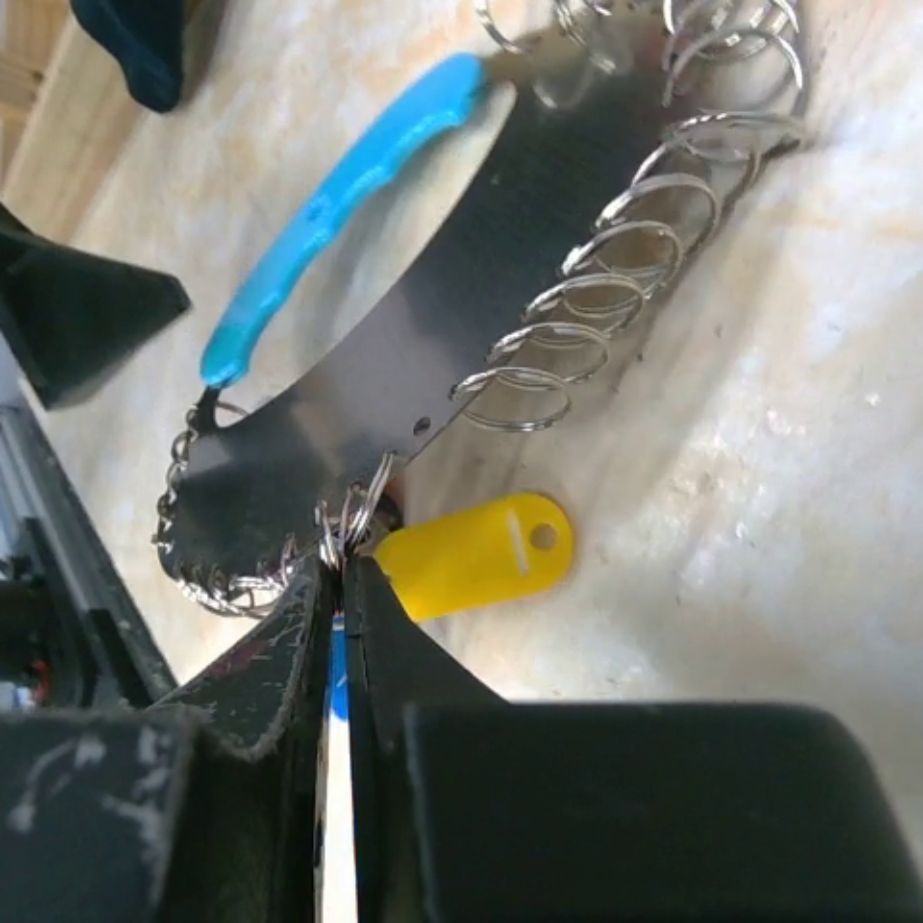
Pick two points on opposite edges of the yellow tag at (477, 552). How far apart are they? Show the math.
Real span ≈ 2.0 cm
Opposite edges: (464, 511), (493, 603)
Span in the image = √((493 - 464)² + (603 - 511)²) = 96 px
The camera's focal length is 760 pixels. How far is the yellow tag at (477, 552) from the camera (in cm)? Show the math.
Depth = focal length · real span / span in the image = 760 · 2.0 / 96 = 15.8 cm
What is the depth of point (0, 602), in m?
0.438
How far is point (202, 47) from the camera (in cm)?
36.5
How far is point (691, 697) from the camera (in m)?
0.134
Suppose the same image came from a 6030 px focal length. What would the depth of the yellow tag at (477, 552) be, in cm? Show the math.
Depth = focal length · real span / span in the image = 6030 · 2.0 / 96 = 125.6 cm
